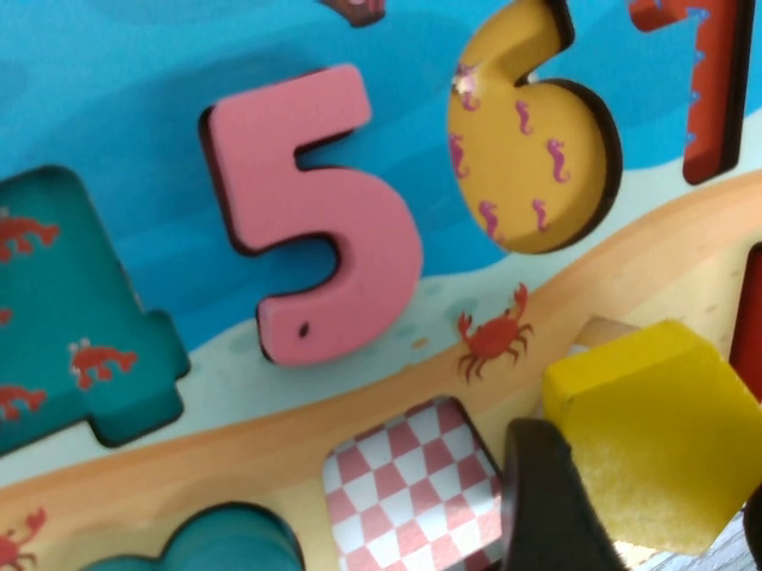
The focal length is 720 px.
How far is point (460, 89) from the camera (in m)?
0.123
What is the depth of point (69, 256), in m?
0.107
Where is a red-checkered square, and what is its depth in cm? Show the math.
Location: (410, 481)
Opposite edges: (333, 536), (489, 460)
Span in pixels = √((489 - 333)² + (536 - 460)²) = 174 px
Real span ≈ 3.1 cm
Distance from the camera = focal length × real span / span in pixels = 720 × 3.1 / 174 = 12.8 cm
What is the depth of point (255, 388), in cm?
11.3
